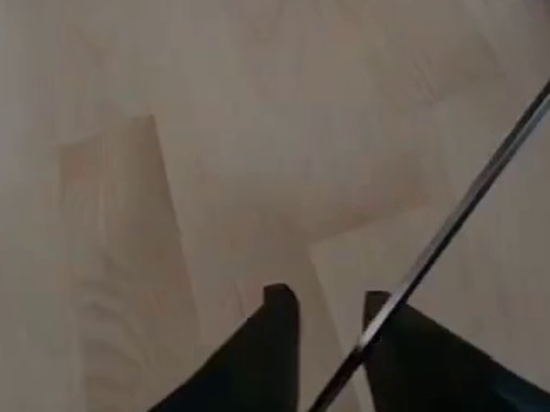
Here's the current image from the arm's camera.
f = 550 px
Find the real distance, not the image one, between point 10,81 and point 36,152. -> 4.3 cm
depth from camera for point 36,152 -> 22.2 cm
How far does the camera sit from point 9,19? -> 25.8 cm
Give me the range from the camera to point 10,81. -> 24.1 cm
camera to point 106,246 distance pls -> 19.7 cm
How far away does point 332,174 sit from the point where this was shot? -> 18.9 cm
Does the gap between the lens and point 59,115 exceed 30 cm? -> no
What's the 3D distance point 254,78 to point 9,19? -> 13.1 cm
